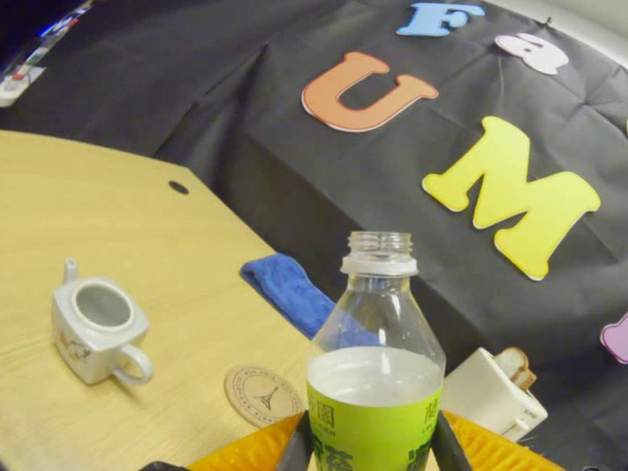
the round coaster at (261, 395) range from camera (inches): 10.9
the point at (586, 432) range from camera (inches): 13.1
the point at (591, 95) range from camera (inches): 21.1
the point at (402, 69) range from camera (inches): 30.6
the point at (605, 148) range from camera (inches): 19.5
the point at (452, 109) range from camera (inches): 26.9
